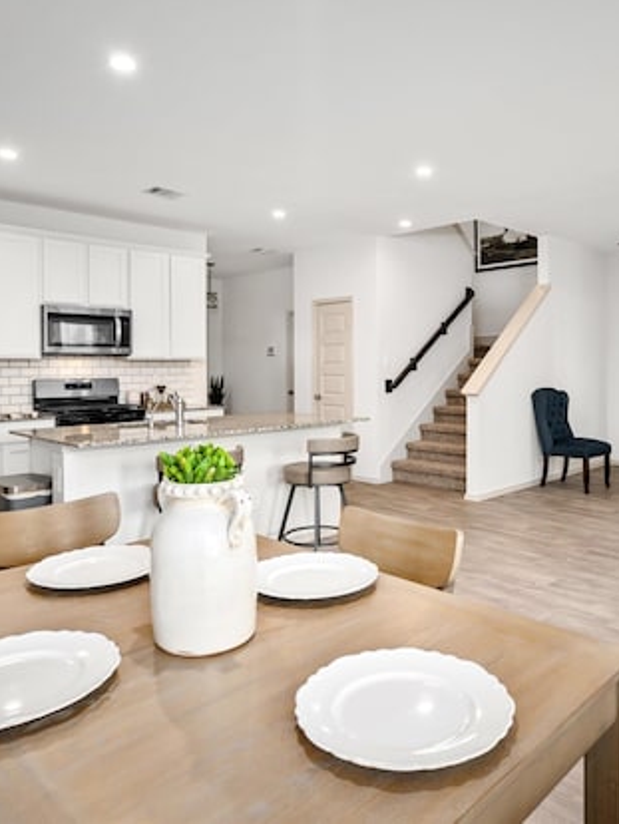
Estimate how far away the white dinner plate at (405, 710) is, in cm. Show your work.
Edge pixels: (293, 710), (516, 710)
Real size: about 33.2 cm
Size in pixels = 516 - 293 = 223 px
Focal length: about 630 px
Distance from the camera = focal length * real size / size in pixels = 630 * 33.2 / 223 = 93.8 cm
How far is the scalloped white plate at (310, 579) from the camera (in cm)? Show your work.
Edge pixels: (256, 576), (379, 576)
Real size: about 29.8 cm
Size in pixels = 379 - 256 = 123 px
Distance from the camera = focal length * real size / size in pixels = 630 * 29.8 / 123 = 152.6 cm
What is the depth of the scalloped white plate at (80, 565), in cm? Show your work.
Edge pixels: (25, 579), (150, 559)
Real size: about 31.9 cm
Size in pixels = sqrt((150 - 25)^2 + (579 - 559)^2) = 127 px
Distance from the camera = focal length * real size / size in pixels = 630 * 31.9 / 127 = 158.2 cm
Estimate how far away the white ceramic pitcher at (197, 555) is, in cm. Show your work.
Edge pixels: (204, 484), (202, 657)
Real size: about 30.7 cm
Size in pixels = sqrt((204 - 202)^2 + (657 - 484)^2) = 173 px
Distance from the camera = focal length * real size / size in pixels = 630 * 30.7 / 173 = 111.8 cm
